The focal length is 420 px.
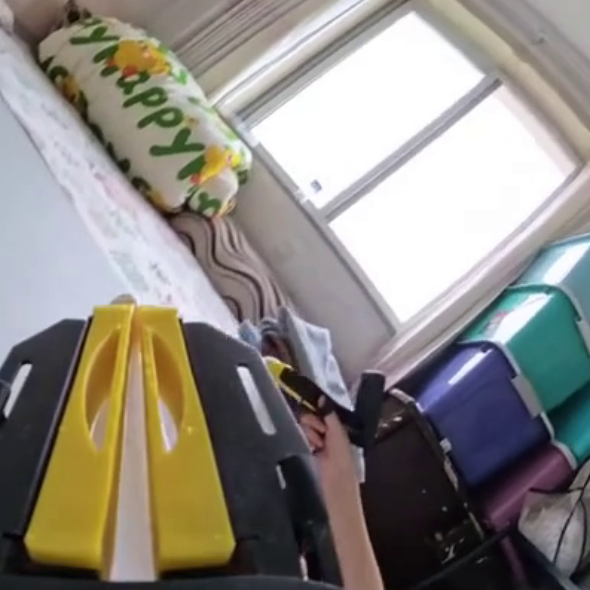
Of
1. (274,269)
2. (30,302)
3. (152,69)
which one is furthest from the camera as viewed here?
(274,269)

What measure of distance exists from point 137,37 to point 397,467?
84.42 inches

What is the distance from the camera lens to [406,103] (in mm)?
2603

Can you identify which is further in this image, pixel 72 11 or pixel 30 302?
pixel 72 11

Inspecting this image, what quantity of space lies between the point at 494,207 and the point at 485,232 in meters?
0.171

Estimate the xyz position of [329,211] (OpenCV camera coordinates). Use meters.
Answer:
(0.214, -0.481, 2.495)

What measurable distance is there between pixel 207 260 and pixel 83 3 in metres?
1.771

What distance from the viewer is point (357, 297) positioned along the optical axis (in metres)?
2.259

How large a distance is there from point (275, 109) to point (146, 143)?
1248mm

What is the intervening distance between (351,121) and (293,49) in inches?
22.58

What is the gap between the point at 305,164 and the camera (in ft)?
8.454

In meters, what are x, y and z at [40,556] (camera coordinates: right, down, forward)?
(-0.037, 0.043, 0.050)

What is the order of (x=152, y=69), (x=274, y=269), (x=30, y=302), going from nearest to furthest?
(x=30, y=302), (x=152, y=69), (x=274, y=269)

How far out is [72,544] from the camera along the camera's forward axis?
53mm

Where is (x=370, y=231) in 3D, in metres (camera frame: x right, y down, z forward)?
(0.457, -0.366, 2.507)

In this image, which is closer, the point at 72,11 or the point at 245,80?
the point at 72,11

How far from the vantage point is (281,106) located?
103.32 inches

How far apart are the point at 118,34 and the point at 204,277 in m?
1.223

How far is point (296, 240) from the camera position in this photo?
7.517 ft

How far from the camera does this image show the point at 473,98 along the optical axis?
100.56 inches

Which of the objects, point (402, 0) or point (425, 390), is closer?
point (425, 390)

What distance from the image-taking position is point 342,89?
263.6 cm

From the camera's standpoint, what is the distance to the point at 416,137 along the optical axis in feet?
8.340
